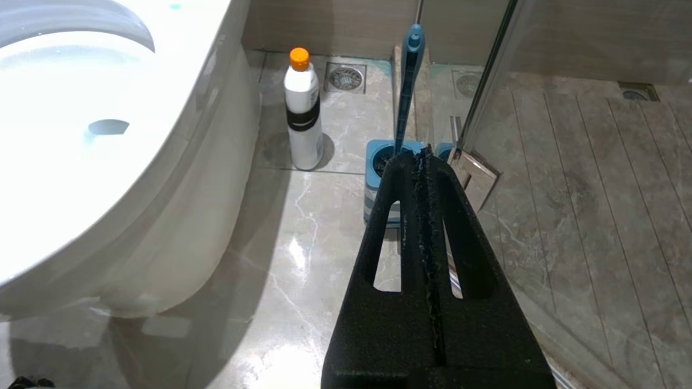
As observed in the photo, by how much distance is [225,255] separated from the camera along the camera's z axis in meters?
0.76

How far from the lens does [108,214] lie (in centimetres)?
37.8

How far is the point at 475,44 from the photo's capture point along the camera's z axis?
89.3 centimetres

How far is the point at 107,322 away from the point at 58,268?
39.2 centimetres

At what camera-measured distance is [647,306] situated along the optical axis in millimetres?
658

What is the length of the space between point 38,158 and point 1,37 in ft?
0.51

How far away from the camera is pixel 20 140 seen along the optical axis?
0.58 m

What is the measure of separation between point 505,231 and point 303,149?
395 millimetres

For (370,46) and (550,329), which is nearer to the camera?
(550,329)

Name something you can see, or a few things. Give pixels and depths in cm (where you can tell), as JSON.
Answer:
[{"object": "toilet brush", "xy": [408, 93]}, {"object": "orange cap", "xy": [300, 59], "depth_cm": 65.5}]

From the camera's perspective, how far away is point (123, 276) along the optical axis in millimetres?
541

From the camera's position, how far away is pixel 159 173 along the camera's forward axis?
42.0 centimetres

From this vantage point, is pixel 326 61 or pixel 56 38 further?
pixel 326 61

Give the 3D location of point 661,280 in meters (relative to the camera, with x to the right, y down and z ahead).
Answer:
(0.533, 0.146, 0.678)

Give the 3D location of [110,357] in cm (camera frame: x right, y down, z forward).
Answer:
(-36.4, 25.3, 68.6)

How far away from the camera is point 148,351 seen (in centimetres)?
68.7

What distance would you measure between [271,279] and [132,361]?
0.24m
